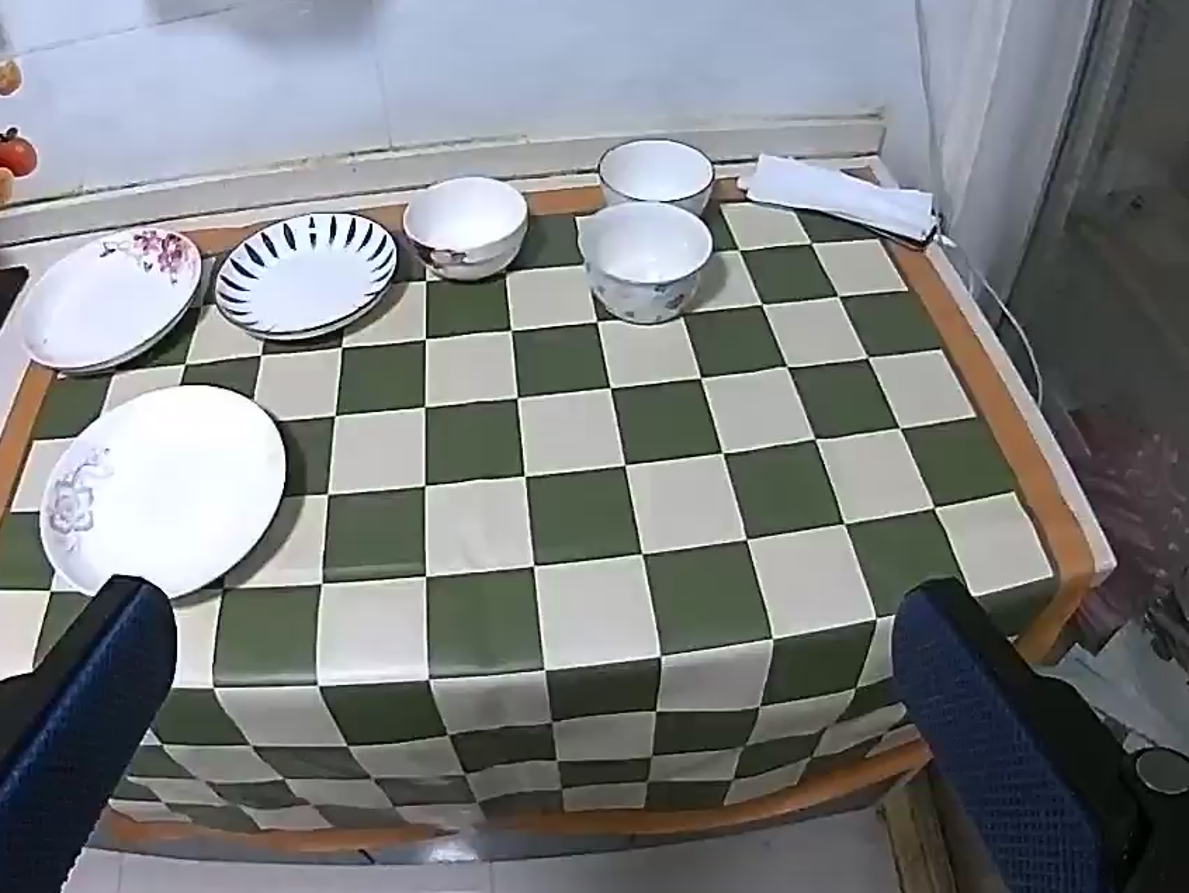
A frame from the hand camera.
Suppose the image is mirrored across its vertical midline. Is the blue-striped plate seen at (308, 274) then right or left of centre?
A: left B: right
B
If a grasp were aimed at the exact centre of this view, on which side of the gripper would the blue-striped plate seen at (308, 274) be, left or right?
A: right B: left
B
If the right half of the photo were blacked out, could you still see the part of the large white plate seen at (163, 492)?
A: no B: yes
B
